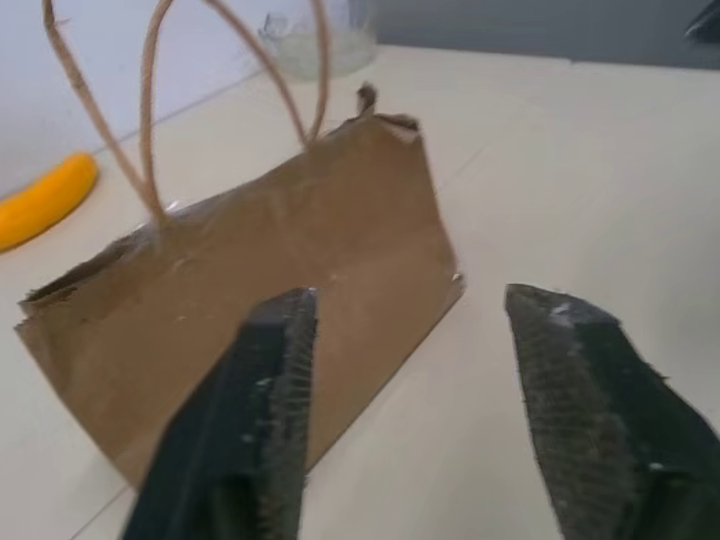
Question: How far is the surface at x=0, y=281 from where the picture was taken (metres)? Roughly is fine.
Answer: Approximately 0.43 metres.

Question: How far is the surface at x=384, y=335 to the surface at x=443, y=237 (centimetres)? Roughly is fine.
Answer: Approximately 6 centimetres.

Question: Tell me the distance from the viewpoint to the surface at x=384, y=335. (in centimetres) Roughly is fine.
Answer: Approximately 27 centimetres.

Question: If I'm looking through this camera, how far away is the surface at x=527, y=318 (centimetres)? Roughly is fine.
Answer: Approximately 9 centimetres.

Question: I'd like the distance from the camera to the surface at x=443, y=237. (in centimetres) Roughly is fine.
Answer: Approximately 29 centimetres.

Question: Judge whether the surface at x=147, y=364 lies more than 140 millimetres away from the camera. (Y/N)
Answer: Y.

